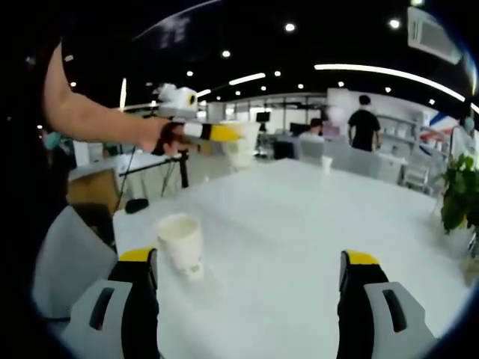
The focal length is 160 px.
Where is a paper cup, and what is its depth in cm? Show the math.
Position in the image: (238, 151)
Opposite edges: (237, 169), (240, 121)
Span in the image = sqrt((240 - 237)^2 + (169 - 121)^2) = 48 px
Actual span ≈ 8.8 cm
Depth = focal length * actual span / span in the image = 160 * 8.8 / 48 = 29.3 cm
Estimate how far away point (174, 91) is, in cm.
25.2
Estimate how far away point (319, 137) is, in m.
2.030
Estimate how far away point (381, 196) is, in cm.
55.1
